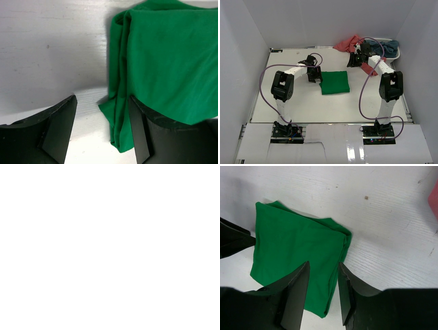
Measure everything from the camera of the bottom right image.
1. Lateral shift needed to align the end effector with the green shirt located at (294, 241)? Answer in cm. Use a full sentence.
The sideways correction needed to align the end effector with the green shirt located at (294, 241) is 6.4 centimetres to the left.
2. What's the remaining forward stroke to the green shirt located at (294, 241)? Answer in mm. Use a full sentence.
The axial distance from the jaws to the green shirt located at (294, 241) is 103 millimetres.
